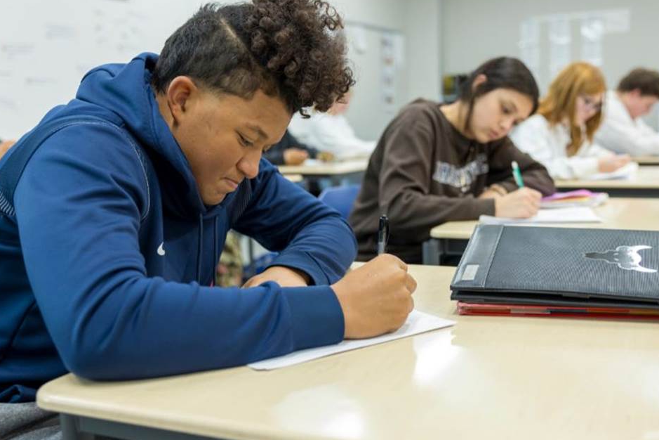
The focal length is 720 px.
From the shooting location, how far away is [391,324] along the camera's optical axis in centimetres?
90

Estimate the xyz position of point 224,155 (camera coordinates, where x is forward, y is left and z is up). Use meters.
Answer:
(1.01, 0.15, 0.09)

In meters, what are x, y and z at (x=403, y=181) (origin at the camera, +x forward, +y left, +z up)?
(2.00, -0.21, 0.11)

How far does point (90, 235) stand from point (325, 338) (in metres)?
0.29

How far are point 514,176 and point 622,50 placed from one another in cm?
525

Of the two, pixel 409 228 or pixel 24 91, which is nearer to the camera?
pixel 409 228

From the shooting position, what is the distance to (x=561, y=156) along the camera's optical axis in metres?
3.14

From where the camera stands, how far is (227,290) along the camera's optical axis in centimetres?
81

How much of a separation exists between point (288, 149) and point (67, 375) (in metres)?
4.05

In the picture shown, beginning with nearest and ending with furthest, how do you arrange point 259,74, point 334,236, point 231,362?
1. point 231,362
2. point 259,74
3. point 334,236

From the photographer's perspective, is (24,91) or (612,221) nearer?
(612,221)

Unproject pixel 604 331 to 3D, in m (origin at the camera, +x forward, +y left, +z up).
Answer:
(0.90, -0.35, -0.14)

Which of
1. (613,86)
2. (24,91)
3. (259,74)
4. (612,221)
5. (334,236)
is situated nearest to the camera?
(259,74)

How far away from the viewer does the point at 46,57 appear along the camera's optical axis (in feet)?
11.8

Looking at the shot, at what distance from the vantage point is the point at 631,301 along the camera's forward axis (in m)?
0.93

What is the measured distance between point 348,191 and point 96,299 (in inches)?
64.1

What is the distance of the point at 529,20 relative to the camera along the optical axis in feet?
23.8

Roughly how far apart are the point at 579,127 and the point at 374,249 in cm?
154

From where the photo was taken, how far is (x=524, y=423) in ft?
2.09

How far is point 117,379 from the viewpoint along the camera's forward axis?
2.54 feet

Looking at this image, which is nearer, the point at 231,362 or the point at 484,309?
the point at 231,362

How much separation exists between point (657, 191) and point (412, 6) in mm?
5581

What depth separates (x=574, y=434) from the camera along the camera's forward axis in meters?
0.61
